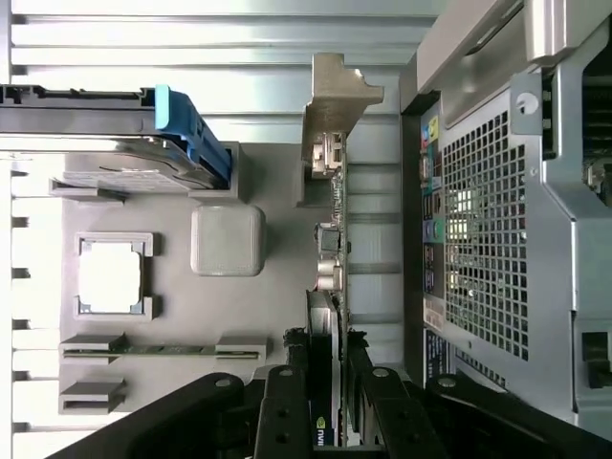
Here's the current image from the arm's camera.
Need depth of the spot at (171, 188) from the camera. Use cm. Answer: 24.8 centimetres
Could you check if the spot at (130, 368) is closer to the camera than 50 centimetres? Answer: yes
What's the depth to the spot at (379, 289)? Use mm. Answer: 297 millimetres
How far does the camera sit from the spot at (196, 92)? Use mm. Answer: 298 millimetres
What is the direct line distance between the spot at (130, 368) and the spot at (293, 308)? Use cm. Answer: 13.1 centimetres
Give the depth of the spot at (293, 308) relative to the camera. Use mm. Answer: 289 millimetres
